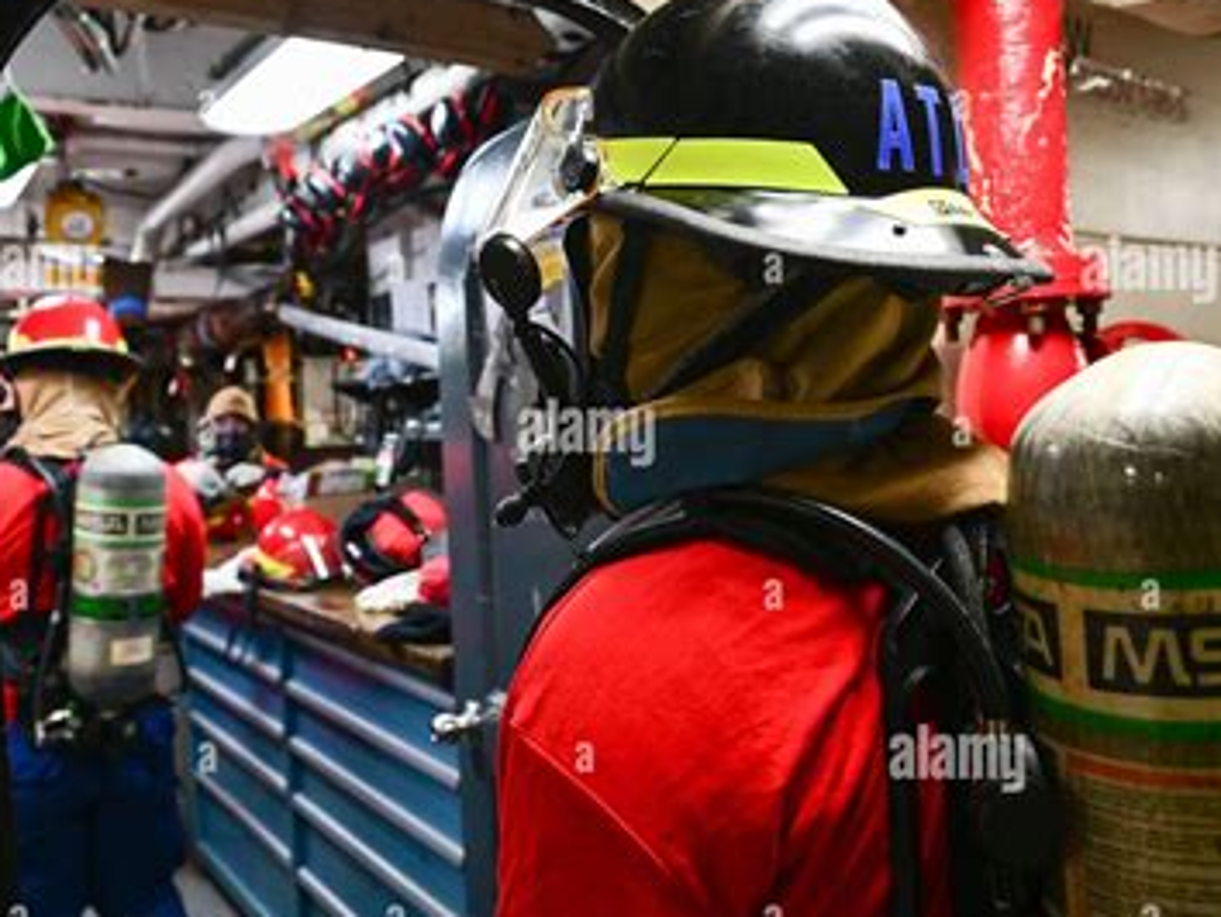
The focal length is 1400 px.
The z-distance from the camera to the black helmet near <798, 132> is 1067mm.
